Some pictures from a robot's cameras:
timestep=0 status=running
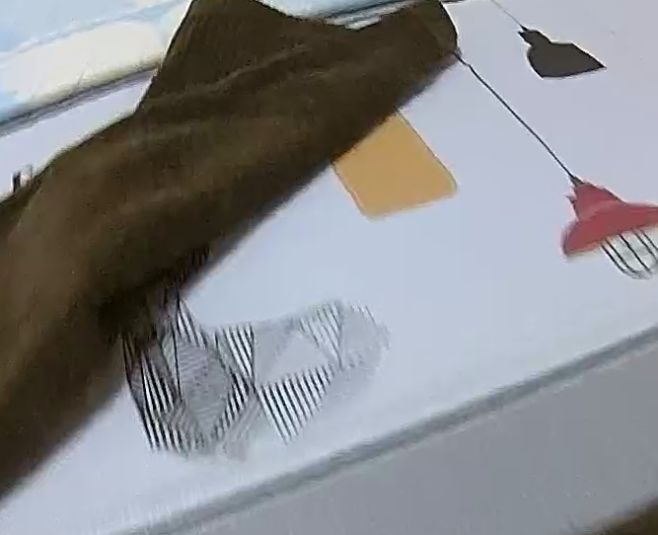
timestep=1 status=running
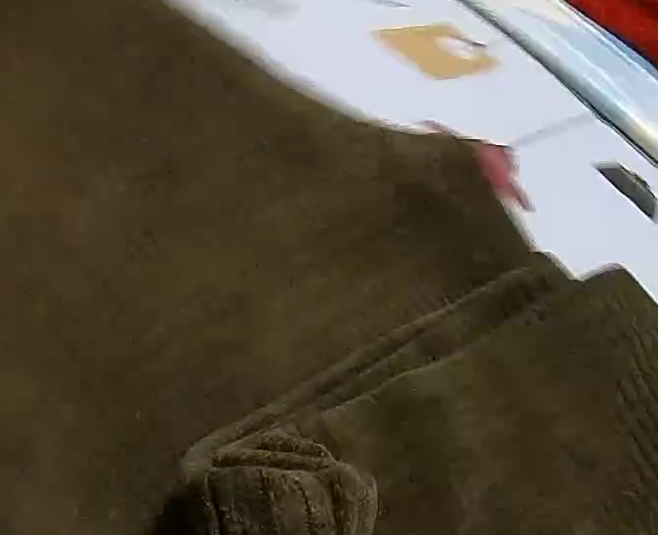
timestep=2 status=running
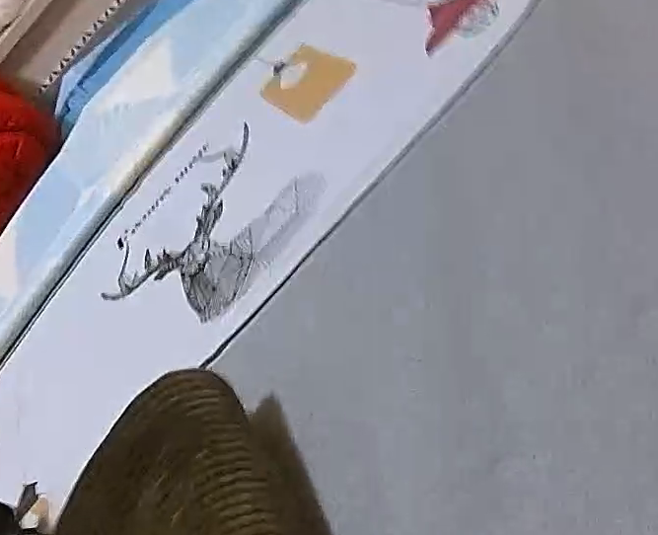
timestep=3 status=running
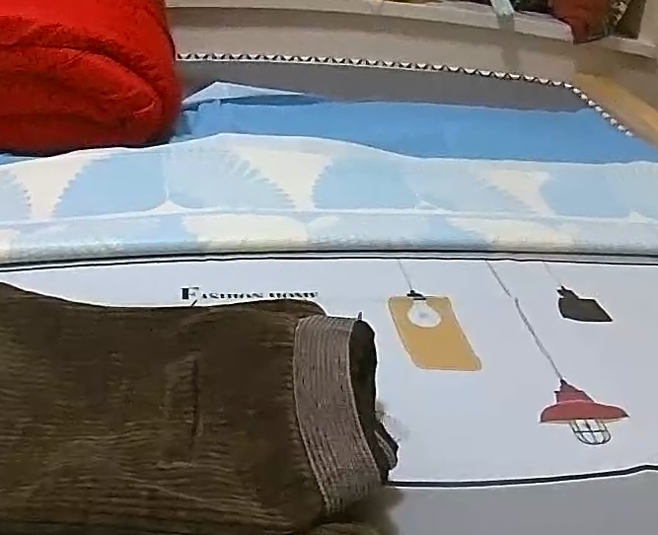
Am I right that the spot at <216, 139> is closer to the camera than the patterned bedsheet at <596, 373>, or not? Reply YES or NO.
NO
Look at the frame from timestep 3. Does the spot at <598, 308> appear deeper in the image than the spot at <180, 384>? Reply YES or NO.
YES
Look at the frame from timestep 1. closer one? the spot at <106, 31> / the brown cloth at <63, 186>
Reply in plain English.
I'd say the brown cloth at <63, 186>.
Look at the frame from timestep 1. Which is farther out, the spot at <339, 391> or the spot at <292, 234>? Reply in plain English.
My answer is the spot at <292, 234>.
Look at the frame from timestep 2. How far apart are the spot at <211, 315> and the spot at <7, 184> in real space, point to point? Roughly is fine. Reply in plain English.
Roughly 24 inches.
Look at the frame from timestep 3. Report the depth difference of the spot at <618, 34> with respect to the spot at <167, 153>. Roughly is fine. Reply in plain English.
Just about 22 inches.
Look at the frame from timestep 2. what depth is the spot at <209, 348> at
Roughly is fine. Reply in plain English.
18 inches or so.
